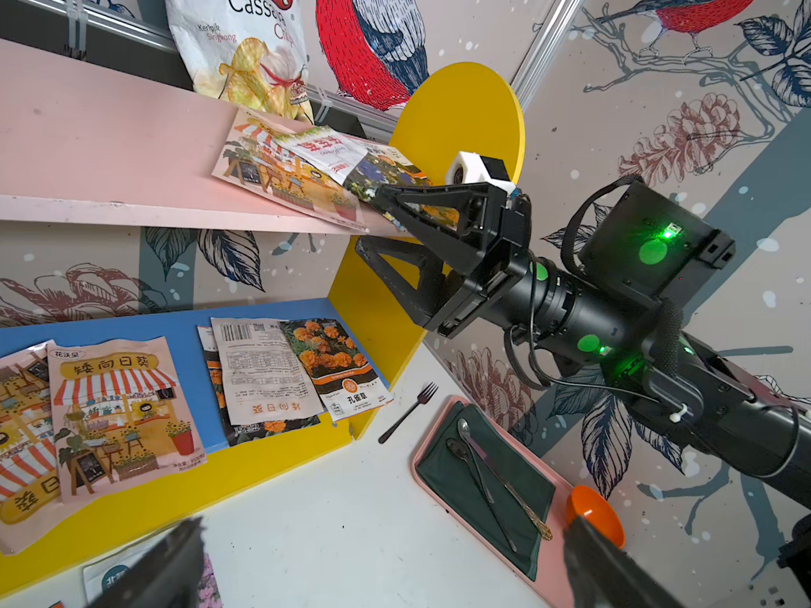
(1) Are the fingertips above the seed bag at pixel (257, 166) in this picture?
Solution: Nope.
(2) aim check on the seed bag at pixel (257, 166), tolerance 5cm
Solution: Nope.
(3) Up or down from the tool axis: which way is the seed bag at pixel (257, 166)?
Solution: Up.
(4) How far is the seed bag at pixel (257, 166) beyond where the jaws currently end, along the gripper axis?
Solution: 237mm.
